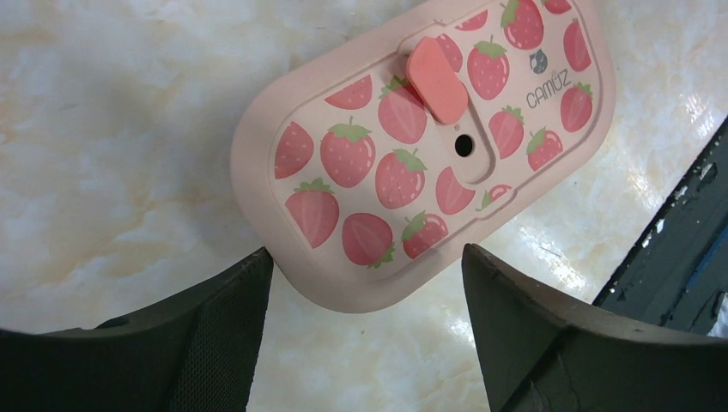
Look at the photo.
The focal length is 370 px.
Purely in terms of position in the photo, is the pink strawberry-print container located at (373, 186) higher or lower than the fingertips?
Higher.

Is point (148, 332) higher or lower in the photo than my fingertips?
Lower.

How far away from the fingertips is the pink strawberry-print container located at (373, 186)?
0.03 metres.

